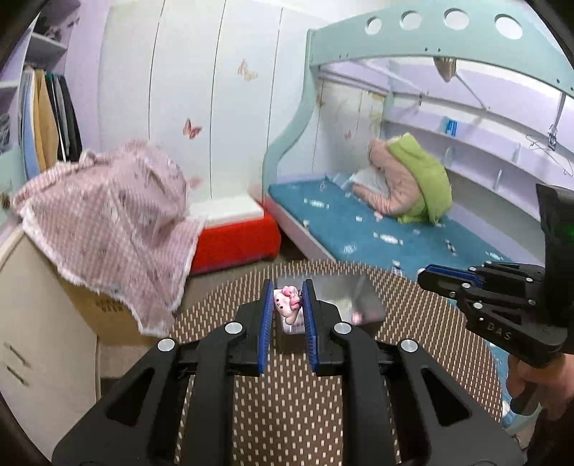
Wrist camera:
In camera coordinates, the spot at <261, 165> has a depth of 151 cm.
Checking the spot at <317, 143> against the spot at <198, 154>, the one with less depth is the spot at <198, 154>.
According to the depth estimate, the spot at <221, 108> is 118 cm from the camera.
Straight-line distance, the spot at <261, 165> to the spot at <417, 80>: 155 cm.
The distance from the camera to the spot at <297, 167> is 163 cm.
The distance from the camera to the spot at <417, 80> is 131 cm.
